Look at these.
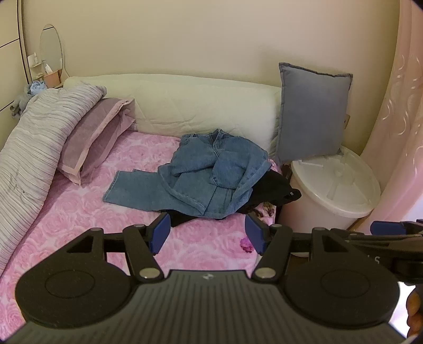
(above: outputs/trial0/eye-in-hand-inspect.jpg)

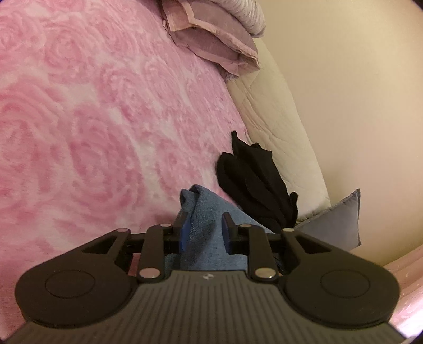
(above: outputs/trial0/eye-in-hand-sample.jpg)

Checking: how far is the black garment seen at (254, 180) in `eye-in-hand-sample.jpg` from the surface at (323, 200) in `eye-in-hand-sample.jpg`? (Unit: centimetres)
Roughly 48.1 cm in a straight line.

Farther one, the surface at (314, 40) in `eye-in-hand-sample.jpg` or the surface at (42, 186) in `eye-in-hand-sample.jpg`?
The surface at (314, 40) in `eye-in-hand-sample.jpg` is further away.

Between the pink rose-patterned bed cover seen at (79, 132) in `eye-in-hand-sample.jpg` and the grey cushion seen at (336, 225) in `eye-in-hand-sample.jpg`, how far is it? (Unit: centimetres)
Close to 94.3 cm.

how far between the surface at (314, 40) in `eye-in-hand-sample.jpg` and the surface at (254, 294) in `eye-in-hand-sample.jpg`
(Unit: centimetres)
Just about 122.6 cm.

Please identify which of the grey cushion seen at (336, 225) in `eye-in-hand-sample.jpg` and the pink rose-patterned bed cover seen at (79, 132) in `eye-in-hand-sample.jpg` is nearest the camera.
The pink rose-patterned bed cover is nearer the lens.

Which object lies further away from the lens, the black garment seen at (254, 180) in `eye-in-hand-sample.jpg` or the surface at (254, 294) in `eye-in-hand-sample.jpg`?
That would be the black garment seen at (254, 180) in `eye-in-hand-sample.jpg`.

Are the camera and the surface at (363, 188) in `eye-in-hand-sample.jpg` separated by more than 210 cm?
no

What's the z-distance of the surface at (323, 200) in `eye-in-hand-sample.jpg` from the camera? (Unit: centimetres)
Somewhere near 78.5 cm.

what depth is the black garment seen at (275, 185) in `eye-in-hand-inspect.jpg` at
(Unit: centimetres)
63.7 cm or so.

